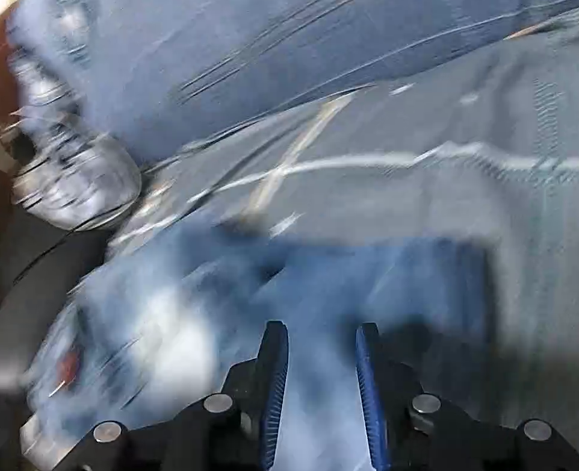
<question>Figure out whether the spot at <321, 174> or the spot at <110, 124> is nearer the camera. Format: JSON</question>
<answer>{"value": "spot at <321, 174>"}</answer>
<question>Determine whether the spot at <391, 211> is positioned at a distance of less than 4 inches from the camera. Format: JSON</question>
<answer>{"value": false}</answer>
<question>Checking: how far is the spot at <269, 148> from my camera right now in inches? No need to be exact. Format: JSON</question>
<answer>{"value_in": 15}</answer>
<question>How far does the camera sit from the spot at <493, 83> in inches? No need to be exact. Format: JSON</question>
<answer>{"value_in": 9}</answer>
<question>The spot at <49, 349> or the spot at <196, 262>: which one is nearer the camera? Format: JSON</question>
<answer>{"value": "spot at <196, 262>"}</answer>
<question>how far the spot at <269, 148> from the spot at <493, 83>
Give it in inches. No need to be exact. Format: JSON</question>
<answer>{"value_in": 9}</answer>
